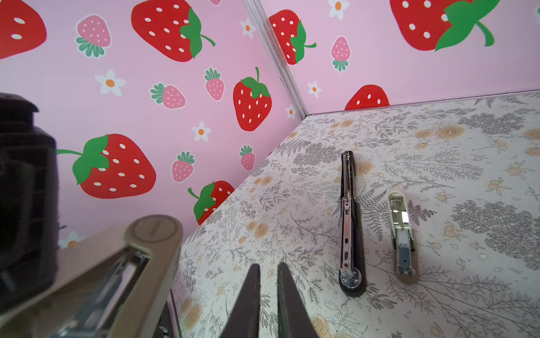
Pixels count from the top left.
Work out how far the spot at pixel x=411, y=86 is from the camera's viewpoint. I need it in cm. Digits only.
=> 52.5
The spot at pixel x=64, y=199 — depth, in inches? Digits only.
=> 19.4
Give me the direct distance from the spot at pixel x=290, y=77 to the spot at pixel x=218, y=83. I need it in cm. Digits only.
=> 30.2
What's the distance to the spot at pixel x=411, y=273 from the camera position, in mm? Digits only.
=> 250
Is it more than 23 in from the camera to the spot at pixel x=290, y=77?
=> Yes
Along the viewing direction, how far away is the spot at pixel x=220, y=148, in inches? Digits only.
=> 27.6
